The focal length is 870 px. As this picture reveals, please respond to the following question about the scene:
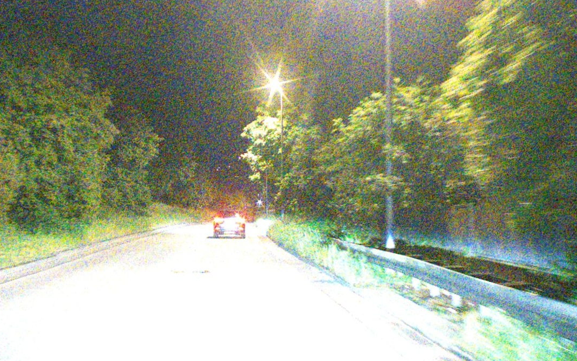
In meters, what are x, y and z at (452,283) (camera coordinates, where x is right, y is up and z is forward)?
(2.23, -1.34, 11.93)

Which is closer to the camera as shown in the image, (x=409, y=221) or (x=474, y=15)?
(x=474, y=15)

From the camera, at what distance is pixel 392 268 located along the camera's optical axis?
17248 mm

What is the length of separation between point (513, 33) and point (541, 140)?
0.90m

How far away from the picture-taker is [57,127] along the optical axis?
108 feet

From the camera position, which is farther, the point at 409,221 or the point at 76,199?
the point at 76,199

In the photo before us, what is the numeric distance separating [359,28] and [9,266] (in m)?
17.3

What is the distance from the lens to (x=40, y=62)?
30.9 metres

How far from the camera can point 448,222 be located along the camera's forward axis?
1691 cm

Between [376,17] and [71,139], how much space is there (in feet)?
39.8

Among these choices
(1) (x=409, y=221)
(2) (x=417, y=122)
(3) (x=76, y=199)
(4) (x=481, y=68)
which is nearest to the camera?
(4) (x=481, y=68)

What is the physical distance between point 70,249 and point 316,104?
2780 cm

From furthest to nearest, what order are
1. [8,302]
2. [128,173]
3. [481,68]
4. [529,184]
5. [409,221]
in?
[128,173]
[409,221]
[8,302]
[481,68]
[529,184]

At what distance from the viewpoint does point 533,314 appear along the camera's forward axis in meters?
8.69

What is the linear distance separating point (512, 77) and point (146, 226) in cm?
4898

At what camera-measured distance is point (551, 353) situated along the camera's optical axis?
25.6 feet

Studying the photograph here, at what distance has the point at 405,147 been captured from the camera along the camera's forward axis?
682 inches

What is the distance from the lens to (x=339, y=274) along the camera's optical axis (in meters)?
19.0

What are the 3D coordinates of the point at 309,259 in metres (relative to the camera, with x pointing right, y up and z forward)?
(0.62, -2.23, 25.51)

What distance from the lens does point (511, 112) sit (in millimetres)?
7713

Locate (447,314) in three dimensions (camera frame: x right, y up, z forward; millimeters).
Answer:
(2168, -1746, 11933)

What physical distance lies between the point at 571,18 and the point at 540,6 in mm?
630

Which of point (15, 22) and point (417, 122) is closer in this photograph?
point (417, 122)
